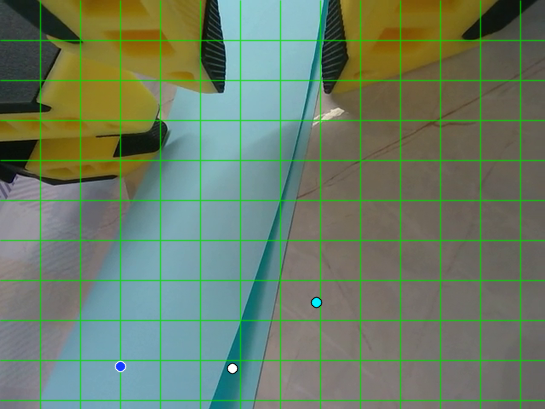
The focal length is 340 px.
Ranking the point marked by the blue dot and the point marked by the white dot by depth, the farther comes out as the point marked by the blue dot.
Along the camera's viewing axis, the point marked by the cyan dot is 7 cm out.
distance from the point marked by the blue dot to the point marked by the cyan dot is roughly 7 cm
